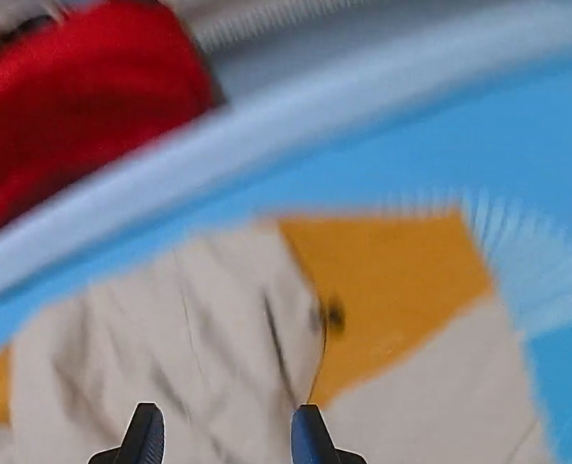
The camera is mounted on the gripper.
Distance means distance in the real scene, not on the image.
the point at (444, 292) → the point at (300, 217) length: 161 mm.
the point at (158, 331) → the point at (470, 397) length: 260 mm.
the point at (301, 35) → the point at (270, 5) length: 194 mm.
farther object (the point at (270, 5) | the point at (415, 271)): The point at (270, 5).
